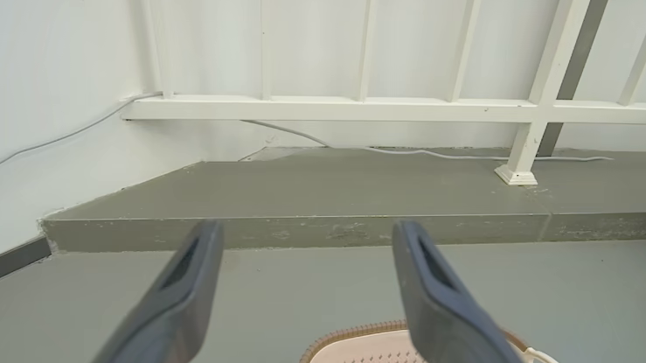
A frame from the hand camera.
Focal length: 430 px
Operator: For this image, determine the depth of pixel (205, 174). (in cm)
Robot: About 99.5 cm.
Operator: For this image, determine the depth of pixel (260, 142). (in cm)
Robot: About 116.6 cm.
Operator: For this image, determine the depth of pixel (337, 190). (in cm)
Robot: About 96.3 cm.
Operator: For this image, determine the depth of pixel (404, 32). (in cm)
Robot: About 111.4 cm.
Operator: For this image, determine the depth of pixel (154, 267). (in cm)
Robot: About 79.7 cm.
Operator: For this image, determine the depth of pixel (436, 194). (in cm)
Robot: About 97.6 cm.
